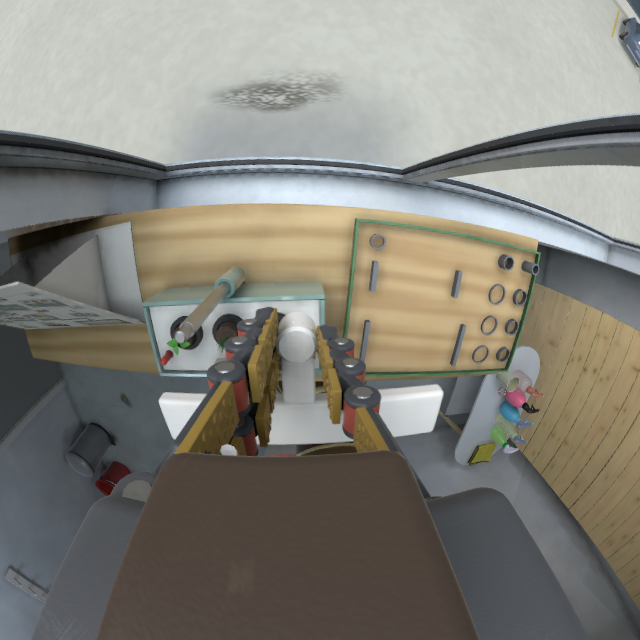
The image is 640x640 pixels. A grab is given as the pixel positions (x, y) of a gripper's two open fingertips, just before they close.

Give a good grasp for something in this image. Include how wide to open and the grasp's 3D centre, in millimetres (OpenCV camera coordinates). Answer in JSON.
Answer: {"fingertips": [[524, 276], [529, 256]], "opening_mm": 43, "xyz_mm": [428, -110, 466]}

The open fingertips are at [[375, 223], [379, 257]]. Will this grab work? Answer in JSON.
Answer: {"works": false, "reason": "blocked"}

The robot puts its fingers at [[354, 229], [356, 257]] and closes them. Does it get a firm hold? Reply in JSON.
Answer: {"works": false, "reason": "misses"}

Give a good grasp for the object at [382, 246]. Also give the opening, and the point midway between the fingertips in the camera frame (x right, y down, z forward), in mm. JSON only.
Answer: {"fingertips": [[375, 229], [377, 253]], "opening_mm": 40, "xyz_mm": [93, -129, 442]}

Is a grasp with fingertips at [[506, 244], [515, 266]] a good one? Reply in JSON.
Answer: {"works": false, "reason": "slips"}

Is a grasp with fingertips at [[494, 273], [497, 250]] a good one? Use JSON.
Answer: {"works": false, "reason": "slips"}

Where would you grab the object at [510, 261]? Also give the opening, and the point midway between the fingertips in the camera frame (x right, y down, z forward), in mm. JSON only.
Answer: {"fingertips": [[501, 273], [507, 249]], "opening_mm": 50, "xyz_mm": [361, -114, 463]}

